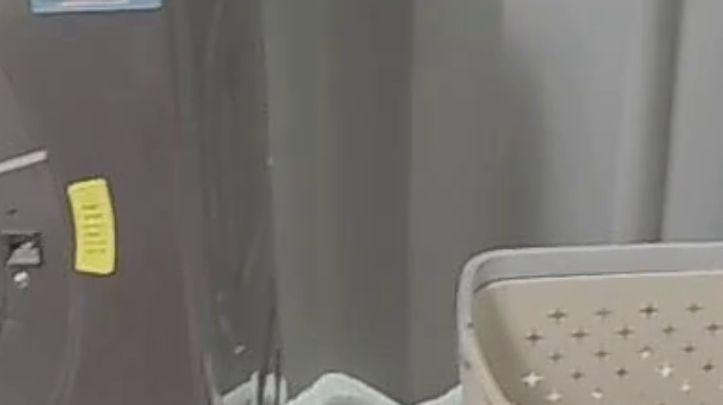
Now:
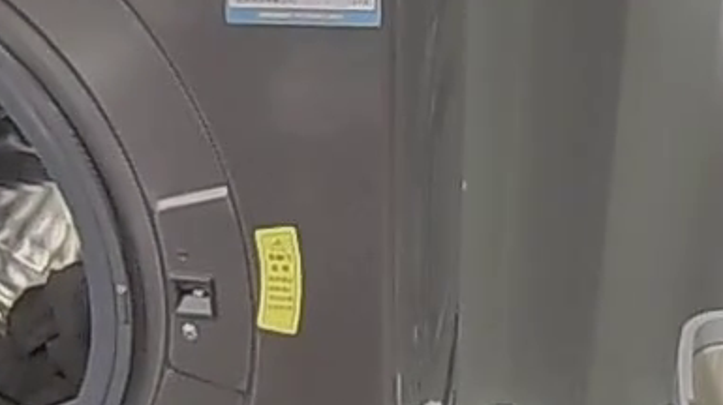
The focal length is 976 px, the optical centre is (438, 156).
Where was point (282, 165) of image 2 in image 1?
[89, 129]
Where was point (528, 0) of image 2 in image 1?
out of view
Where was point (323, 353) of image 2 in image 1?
[136, 290]
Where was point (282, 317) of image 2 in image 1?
[98, 260]
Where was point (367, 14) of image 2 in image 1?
out of view
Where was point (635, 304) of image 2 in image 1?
[444, 264]
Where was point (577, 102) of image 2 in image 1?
[374, 80]
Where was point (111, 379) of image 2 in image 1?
out of view
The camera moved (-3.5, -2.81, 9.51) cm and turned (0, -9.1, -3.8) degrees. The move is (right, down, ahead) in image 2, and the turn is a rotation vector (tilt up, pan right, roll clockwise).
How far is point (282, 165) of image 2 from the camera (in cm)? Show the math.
Same point in image 1: (89, 129)
Lens distortion: too large to triangulate
Estimated depth ≈ 43.8 cm
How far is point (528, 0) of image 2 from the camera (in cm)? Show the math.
Same point in image 1: out of view, so can't triangulate
Estimated depth ≈ 98.1 cm
